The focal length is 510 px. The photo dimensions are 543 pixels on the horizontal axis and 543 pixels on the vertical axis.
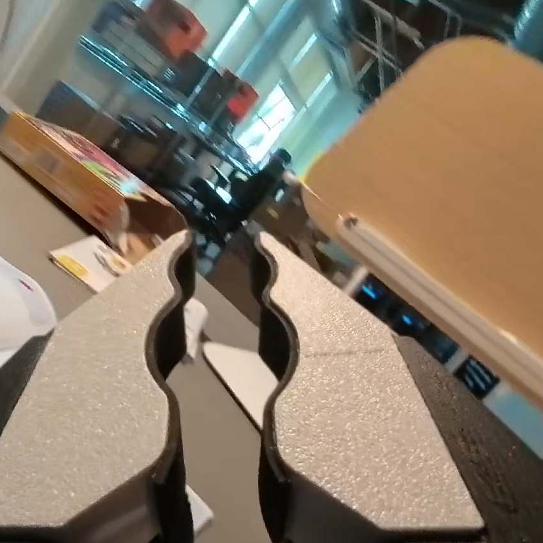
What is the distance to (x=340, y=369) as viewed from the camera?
8.9 centimetres

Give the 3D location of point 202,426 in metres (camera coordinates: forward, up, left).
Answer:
(0.339, -0.104, 0.047)

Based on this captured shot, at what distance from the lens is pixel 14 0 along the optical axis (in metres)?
3.14

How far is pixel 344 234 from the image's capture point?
0.44 meters

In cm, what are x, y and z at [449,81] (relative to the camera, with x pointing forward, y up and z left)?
(48.8, 17.2, -15.9)

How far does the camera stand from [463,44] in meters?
0.50

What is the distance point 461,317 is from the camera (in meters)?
0.40

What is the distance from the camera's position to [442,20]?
4.99 meters

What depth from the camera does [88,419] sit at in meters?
0.08

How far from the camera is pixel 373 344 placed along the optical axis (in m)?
0.10

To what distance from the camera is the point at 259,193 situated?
14.111 feet
